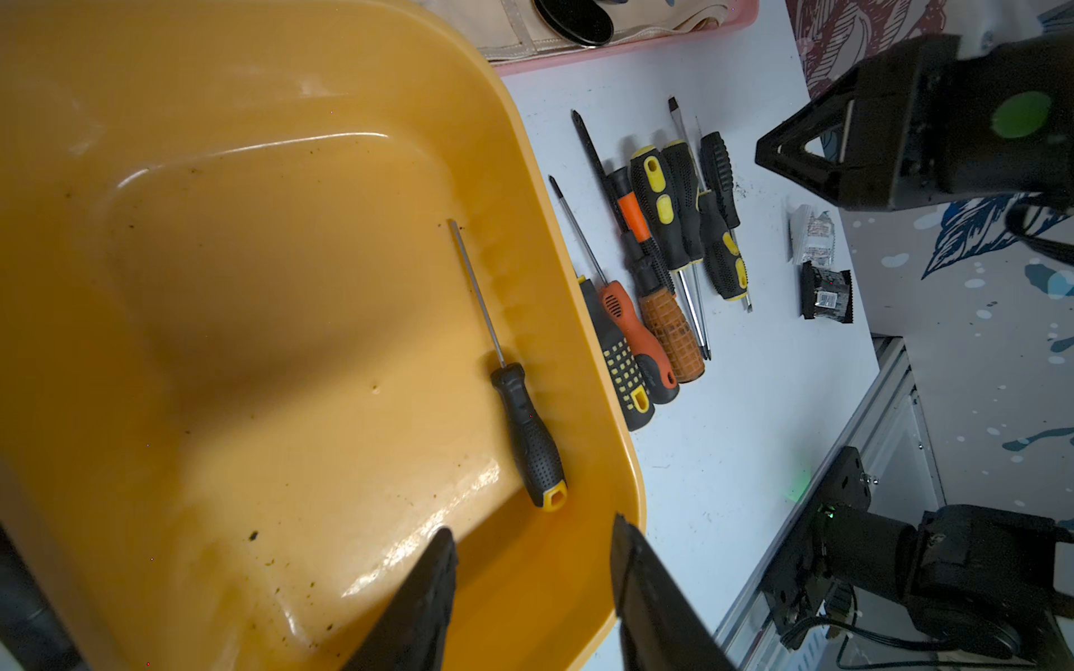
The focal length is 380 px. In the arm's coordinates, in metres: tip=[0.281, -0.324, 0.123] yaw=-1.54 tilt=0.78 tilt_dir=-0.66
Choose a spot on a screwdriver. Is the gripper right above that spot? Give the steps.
Screwdriver: at (535, 450)
Where the gripper would land: (421, 461)
Error right in the picture ≈ 0.053 m
Error up in the picture ≈ 0.001 m
Picture right, in the arm's axes = (cos(yaw), sin(yaw)) = (cos(-1.54), sin(-1.54)) = (0.031, -1.000)
Picture up, in the arm's axes = (-sin(yaw), cos(yaw)) = (1.000, 0.031)
Move = error right · picture right + error up · picture up = 0.053 · (0.031, -1.000) + 0.001 · (1.000, 0.031) = (0.003, -0.053) m
New position = tip + move = (0.281, -0.324) + (0.003, -0.053) = (0.284, -0.377) m
Length of the move = √(0.003² + (-0.053)²) = 0.053 m
Lined up (within 0.02 m)? 0.053 ≥ 0.02, so no
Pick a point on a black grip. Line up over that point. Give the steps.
Black grip: at (677, 152)
Where the gripper would land: (421, 461)
Error right in the picture ≈ 0.168 m
Error up in the picture ≈ 0.183 m
Picture right, in the arm's axes = (cos(yaw), sin(yaw)) = (cos(-1.54), sin(-1.54)) = (0.031, -1.000)
Picture up, in the arm's axes = (-sin(yaw), cos(yaw)) = (1.000, 0.031)
Move = error right · picture right + error up · picture up = 0.168 · (0.031, -1.000) + 0.183 · (1.000, 0.031) = (0.188, -0.162) m
New position = tip + move = (0.281, -0.324) + (0.188, -0.162) = (0.469, -0.486) m
Length of the move = √(0.188² + (-0.162)²) = 0.248 m
Lined up already (within 0.02 m)? 0.248 ≥ 0.02, so no
